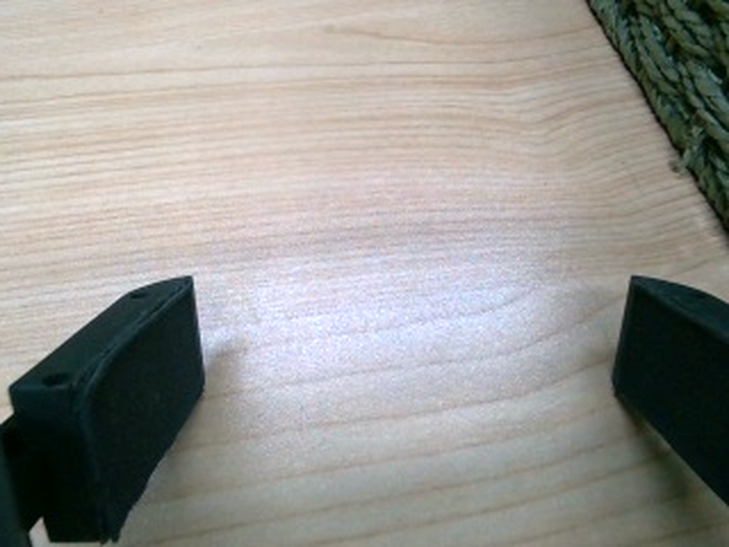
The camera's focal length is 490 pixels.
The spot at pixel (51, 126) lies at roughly 15.3 centimetres from the camera.
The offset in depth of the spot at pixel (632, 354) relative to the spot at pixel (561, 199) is -6.3 centimetres.
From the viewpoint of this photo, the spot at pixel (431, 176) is 16.0 centimetres away.
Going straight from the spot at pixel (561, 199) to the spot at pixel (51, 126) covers 16.5 centimetres.
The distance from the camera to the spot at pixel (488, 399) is 12.8 centimetres.
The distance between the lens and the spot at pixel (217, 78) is 17.2 centimetres.
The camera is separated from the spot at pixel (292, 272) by 13.9 centimetres.
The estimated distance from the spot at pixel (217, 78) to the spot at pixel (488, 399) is 13.8 centimetres.
